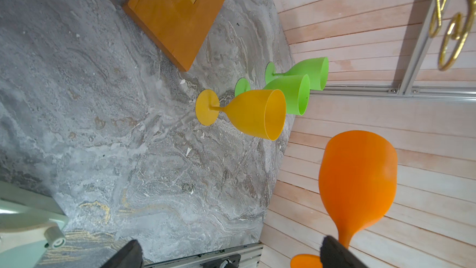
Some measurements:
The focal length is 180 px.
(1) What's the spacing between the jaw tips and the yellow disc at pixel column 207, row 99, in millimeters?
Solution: 334
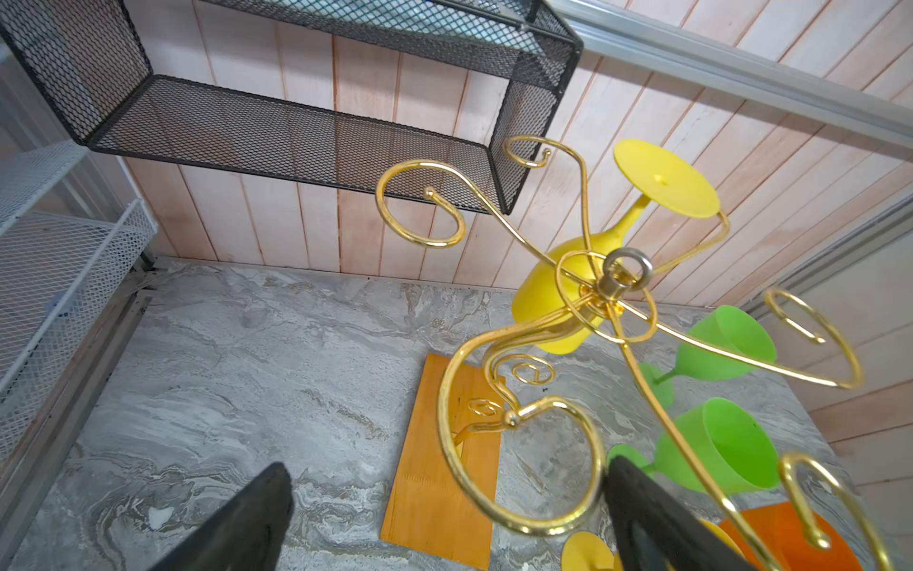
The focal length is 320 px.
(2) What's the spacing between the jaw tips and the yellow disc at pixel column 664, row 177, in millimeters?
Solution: 200
